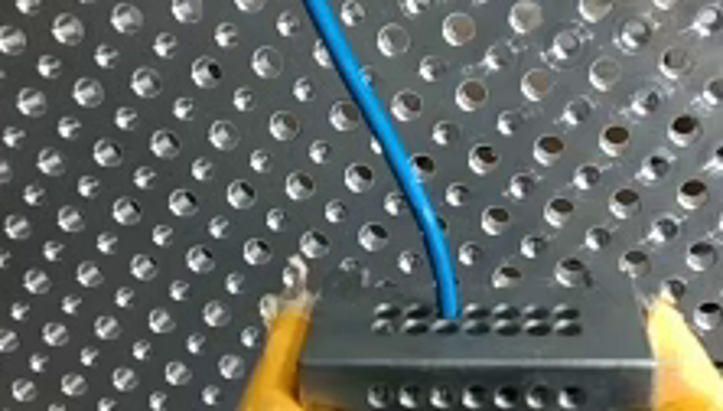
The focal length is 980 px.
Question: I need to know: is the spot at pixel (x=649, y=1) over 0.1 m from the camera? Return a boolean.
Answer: true

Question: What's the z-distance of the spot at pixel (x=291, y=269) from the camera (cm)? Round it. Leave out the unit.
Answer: 32

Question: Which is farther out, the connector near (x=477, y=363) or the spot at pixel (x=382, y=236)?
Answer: spot at pixel (x=382, y=236)

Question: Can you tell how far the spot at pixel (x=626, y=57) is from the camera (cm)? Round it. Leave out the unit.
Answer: 27

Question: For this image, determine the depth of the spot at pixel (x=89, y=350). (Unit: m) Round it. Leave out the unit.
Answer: 0.36

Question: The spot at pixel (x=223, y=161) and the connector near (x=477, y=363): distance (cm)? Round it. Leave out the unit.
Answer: 22

